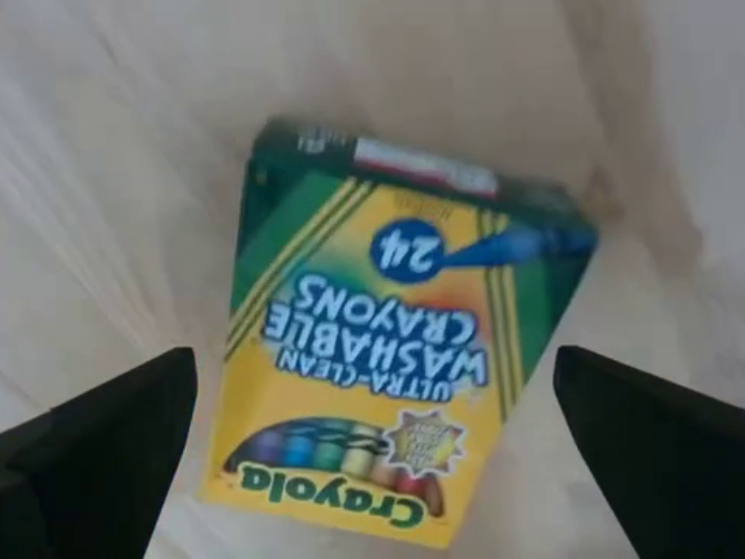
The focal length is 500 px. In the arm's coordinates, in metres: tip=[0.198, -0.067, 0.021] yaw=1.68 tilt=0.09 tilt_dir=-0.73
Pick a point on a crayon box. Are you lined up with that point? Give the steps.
Crayon box: at (399, 325)
Spot straight below the gripper: (379, 352)
Offset right in the image ~ 0.005 m
Offset up in the image ~ 0.008 m
Image right, in the arm's axes = (cos(yaw), sin(yaw)) = (cos(1.68), sin(1.68)) = (-0.109, 0.994)
Image up, in the arm's axes = (-sin(yaw), cos(yaw)) = (-0.994, -0.109)
Move = offset right * image right + offset up * image up = 0.005 * (-0.109, 0.994) + 0.008 * (-0.994, -0.109) = (-0.008, 0.004) m
Goal = tip + move = (0.198, -0.067) + (-0.008, 0.004) = (0.190, -0.063) m
Length of the move = sqrt((-0.008)**2 + 0.004**2) = 0.009 m
Lined up (within 0.02 m)? 0.009 < 0.02, so yes
